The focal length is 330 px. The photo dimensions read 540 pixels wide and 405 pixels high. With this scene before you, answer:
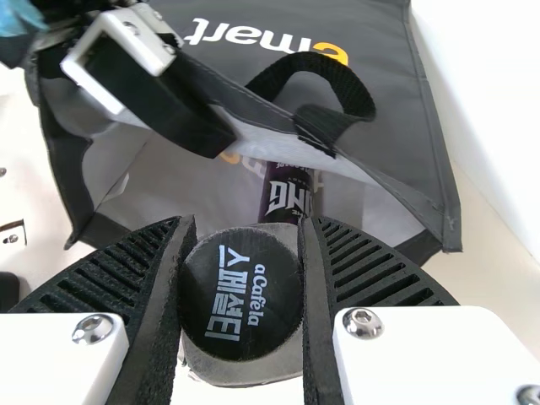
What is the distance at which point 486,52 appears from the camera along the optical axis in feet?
1.165

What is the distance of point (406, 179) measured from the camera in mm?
197

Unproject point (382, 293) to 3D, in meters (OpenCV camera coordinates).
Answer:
(0.027, 0.022, 0.078)

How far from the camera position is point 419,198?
18.1 cm

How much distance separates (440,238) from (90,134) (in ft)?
0.689

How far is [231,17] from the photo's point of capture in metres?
0.324

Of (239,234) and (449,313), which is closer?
(449,313)

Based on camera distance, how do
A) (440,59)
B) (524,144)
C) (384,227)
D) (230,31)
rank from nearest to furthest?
(384,227)
(230,31)
(524,144)
(440,59)

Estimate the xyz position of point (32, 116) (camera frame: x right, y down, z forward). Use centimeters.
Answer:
(-35.3, -12.7, 48.5)

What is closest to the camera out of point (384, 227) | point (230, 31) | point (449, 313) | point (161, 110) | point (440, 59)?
point (449, 313)

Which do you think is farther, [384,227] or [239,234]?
[384,227]

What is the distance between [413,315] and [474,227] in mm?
421

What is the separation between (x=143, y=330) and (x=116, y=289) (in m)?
0.016

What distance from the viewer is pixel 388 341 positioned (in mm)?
60

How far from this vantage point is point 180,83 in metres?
0.189

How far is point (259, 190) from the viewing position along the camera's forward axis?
389 millimetres

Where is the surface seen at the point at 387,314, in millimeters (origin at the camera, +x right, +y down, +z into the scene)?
(23, 23, 66)

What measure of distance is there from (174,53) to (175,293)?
0.474 feet

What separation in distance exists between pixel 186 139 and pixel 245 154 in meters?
0.055

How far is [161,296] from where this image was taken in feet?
0.258

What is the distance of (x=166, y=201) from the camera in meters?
0.293

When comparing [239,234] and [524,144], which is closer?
[239,234]

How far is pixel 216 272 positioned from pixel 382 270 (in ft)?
0.148
